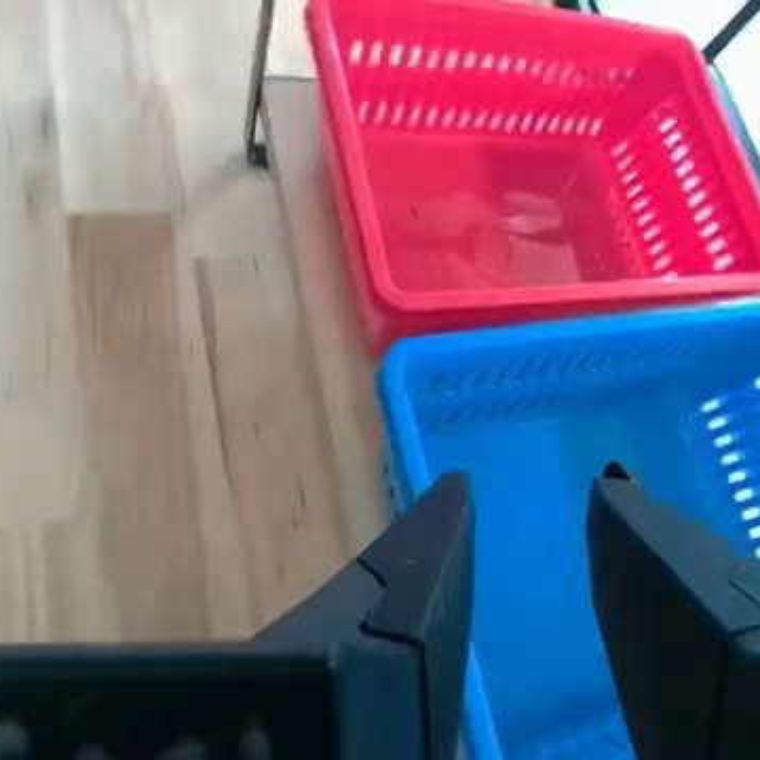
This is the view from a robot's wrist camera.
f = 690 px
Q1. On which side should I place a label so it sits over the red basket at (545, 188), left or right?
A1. Right

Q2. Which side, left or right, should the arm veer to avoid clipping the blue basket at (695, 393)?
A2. Left

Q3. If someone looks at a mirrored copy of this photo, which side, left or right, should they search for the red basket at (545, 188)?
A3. Left

